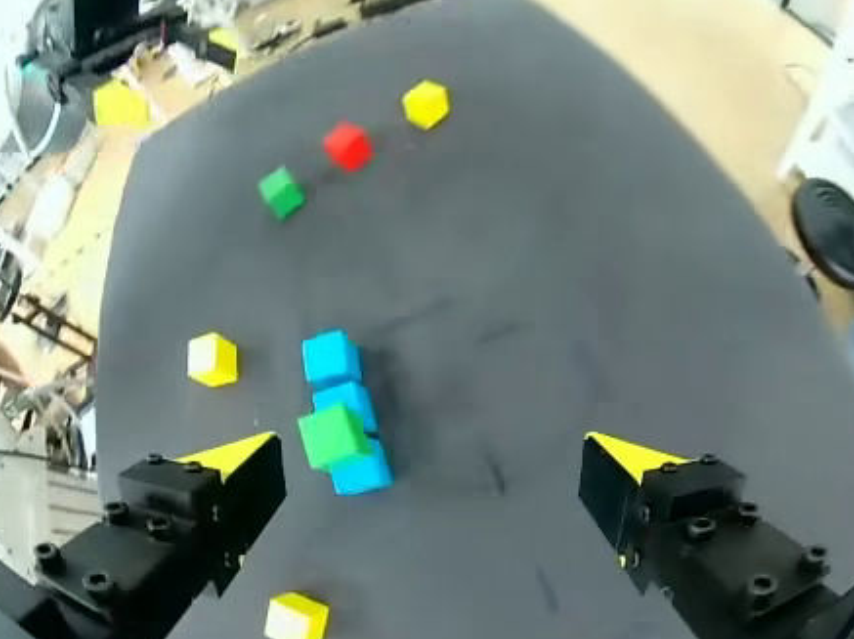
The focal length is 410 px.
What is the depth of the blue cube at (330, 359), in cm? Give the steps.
Physical size: about 3.6 cm
Opposite edges: (323, 333), (337, 384)
Size in the image = sqrt((337 - 323)^2 + (384 - 333)^2) = 53 px
Distance from the camera = focal length * physical size / size in the image = 410 * 3.6 / 53 = 27.8 cm
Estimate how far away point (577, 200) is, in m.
0.322
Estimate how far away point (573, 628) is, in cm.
18.5
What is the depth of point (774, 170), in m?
1.160
